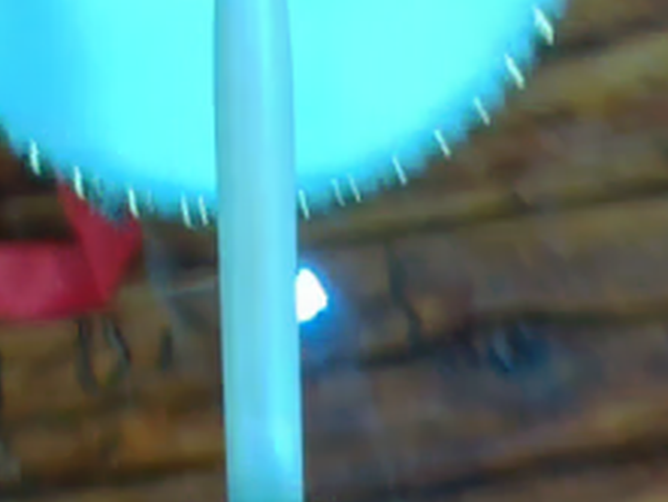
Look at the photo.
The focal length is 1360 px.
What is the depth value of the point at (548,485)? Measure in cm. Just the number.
49.7
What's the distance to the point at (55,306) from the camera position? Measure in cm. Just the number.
48.2
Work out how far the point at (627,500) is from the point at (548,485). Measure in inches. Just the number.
1.1
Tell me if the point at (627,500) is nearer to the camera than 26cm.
No.
